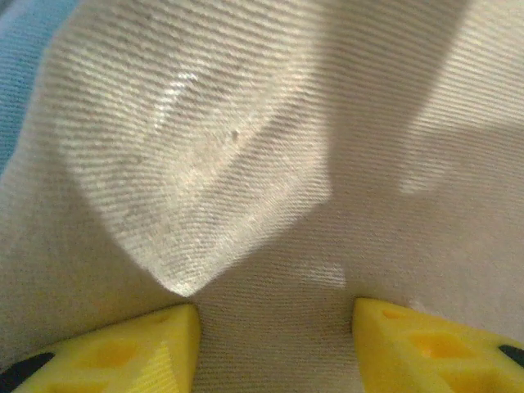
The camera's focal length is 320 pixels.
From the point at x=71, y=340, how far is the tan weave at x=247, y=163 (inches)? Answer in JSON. {"estimate_in": 2.2}
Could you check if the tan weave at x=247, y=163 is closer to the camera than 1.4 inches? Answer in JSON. {"estimate": false}
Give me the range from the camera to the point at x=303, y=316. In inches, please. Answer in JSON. {"estimate_in": 3.3}
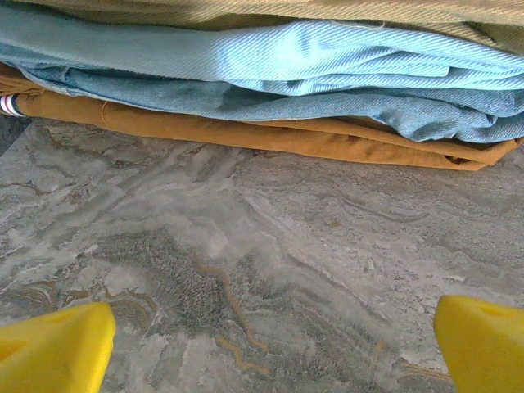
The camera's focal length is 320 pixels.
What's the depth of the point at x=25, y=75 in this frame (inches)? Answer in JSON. {"estimate_in": 8.8}
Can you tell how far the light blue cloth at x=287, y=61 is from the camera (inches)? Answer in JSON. {"estimate_in": 6.1}
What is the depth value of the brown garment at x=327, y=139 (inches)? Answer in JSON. {"estimate_in": 8.0}
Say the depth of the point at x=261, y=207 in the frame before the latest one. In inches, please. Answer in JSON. {"estimate_in": 3.0}
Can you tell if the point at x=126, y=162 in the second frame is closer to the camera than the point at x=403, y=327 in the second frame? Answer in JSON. {"estimate": false}
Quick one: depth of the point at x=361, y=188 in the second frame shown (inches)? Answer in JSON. {"estimate_in": 7.7}
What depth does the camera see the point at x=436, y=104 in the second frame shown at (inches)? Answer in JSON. {"estimate_in": 6.7}
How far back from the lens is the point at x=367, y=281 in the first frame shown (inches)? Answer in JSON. {"estimate_in": 3.4}
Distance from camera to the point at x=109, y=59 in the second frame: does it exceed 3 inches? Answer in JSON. {"estimate": true}
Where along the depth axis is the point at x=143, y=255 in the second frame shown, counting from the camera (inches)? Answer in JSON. {"estimate_in": 7.0}
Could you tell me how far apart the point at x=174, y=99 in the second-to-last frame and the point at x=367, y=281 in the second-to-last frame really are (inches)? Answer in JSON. {"estimate_in": 2.6}
